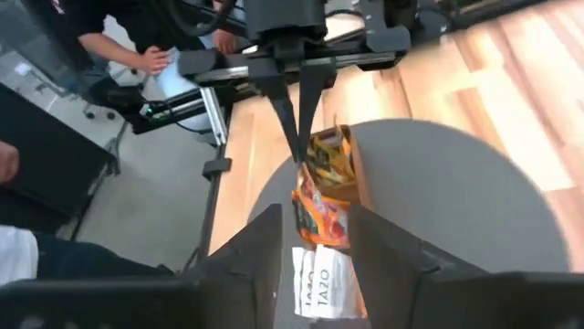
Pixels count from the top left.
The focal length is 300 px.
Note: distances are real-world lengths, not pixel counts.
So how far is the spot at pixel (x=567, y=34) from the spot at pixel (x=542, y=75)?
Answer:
That's roughly 8.1cm.
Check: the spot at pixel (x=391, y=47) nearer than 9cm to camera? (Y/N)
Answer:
N
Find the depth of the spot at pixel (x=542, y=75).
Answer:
It's roughly 39.0cm from the lens.
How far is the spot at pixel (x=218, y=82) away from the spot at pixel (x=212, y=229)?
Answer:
27.6cm
